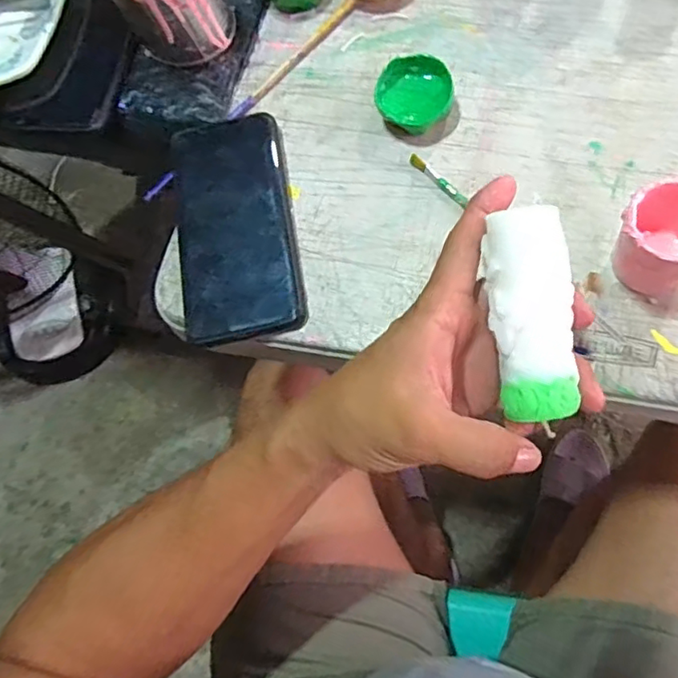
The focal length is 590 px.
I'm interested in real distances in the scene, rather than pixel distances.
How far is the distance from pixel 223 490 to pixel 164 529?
4.1 centimetres

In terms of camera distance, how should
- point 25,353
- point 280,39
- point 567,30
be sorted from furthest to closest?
1. point 25,353
2. point 280,39
3. point 567,30

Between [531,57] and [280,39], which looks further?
[280,39]

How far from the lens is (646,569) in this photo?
50.4 cm

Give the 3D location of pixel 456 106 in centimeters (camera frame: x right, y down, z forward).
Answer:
(8.6, -17.0, 40.6)

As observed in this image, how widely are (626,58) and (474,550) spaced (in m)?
0.86

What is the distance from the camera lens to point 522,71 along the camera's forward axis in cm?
40.6

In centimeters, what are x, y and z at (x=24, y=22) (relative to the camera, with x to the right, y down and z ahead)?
(-24.0, -25.0, 48.9)

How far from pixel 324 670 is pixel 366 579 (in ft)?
0.25

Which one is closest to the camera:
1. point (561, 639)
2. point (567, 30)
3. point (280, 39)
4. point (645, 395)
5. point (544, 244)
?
point (544, 244)

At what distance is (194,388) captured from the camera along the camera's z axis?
1294mm

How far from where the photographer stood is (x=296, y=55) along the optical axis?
45.5 cm

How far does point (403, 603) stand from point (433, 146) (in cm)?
42.3

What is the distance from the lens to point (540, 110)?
394 millimetres

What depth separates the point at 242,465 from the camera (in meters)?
0.35

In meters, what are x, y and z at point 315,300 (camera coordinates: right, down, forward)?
(-0.013, -0.027, 0.397)

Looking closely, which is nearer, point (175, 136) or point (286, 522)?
point (286, 522)

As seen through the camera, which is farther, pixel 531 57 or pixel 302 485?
pixel 531 57

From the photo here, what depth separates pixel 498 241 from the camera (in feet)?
0.92

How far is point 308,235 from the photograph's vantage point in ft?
1.34

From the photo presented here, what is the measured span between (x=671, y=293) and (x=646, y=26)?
0.22 metres

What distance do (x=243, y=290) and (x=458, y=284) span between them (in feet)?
0.54

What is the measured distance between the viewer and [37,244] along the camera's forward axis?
3.935 ft
